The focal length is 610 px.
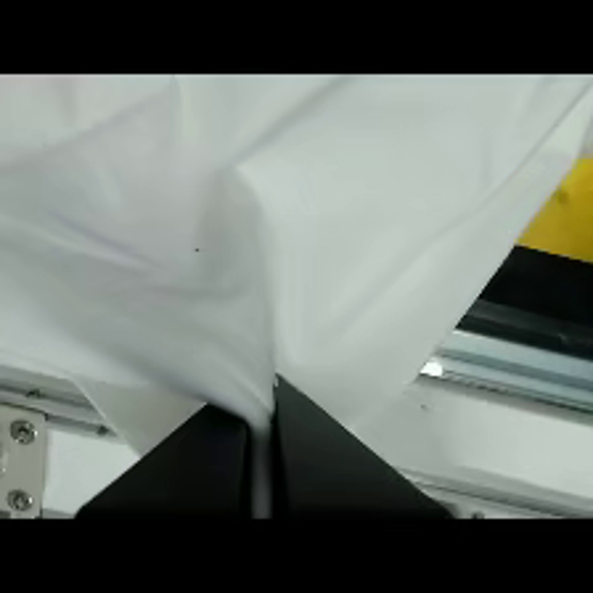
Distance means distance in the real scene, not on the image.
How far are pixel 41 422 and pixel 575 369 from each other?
0.395 m

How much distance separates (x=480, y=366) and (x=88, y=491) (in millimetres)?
324

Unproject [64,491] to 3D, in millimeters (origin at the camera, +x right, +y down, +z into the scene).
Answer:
(-159, 136, 502)

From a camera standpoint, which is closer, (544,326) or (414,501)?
(414,501)

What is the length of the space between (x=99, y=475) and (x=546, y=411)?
1.140 ft

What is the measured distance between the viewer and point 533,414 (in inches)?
17.52

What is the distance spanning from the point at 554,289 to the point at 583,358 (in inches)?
2.29

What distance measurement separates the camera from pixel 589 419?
0.442 m

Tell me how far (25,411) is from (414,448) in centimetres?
30.1

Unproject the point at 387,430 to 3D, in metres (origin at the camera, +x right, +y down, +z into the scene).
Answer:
(0.099, 0.079, 0.461)

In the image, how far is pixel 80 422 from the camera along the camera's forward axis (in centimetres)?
47.2

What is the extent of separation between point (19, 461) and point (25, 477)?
1.5cm

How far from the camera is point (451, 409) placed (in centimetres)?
45.0

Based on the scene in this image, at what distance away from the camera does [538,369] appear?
1.411 feet

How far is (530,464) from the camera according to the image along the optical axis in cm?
46.2

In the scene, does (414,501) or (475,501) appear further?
(475,501)

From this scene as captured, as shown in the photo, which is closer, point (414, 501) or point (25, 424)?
point (414, 501)

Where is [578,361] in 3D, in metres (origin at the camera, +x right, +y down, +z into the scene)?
(0.223, 0.024, 0.424)

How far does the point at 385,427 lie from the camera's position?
46.1 centimetres

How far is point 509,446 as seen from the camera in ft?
1.501

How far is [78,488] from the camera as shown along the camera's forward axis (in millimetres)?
501
